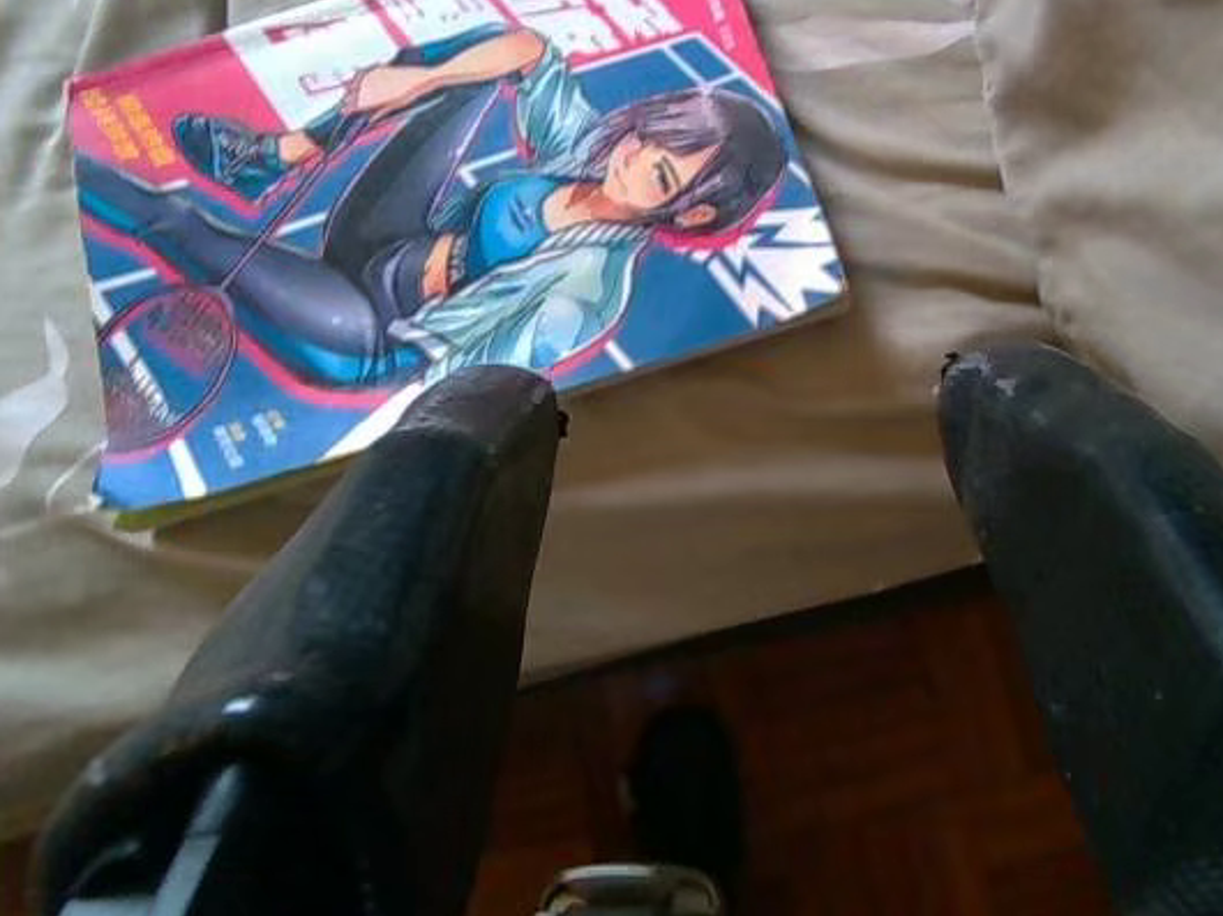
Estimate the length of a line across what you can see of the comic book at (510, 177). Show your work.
Real span ~ 20.2 cm
Edge pixels: (92, 307), (776, 95)
Apparent span = sqrt((776 - 92)**2 + (307 - 95)**2) = 716 px
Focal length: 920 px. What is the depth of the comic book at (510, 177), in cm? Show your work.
Distance from the camera = focal length * real span / apparent span = 920 * 20.2 / 716 = 26.0 cm
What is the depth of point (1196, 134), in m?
0.189
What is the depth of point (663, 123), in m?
0.258
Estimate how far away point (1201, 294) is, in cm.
18.8
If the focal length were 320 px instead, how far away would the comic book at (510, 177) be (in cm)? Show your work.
Distance from the camera = focal length * real span / apparent span = 320 * 20.2 / 716 = 9.0 cm
